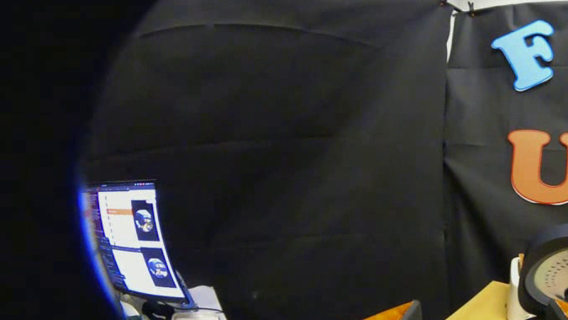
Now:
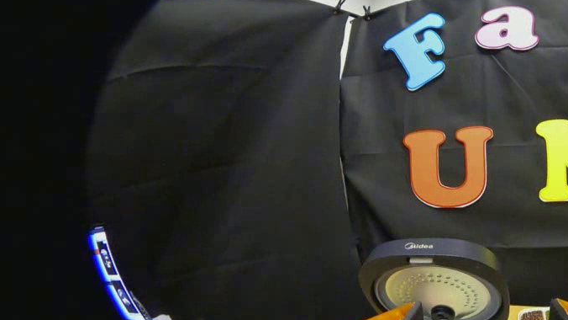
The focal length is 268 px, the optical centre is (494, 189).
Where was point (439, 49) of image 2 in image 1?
[548, 56]
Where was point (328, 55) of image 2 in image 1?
[435, 44]
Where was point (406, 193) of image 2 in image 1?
[504, 186]
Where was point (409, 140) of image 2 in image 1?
[514, 137]
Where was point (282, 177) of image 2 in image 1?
[385, 156]
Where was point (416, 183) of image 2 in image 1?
[516, 177]
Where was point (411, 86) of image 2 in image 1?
[518, 86]
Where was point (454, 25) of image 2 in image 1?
[561, 35]
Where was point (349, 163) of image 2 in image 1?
[449, 151]
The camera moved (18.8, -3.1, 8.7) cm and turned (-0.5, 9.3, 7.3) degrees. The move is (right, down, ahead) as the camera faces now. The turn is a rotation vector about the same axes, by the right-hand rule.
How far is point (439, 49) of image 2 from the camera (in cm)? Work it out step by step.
Match in image 1: (548, 56)
Lens distortion: too large to triangulate
Depth by eye ≈ 86.2 cm
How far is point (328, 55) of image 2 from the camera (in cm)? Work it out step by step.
Match in image 1: (435, 44)
Lens distortion: too large to triangulate
Depth by eye ≈ 79.4 cm
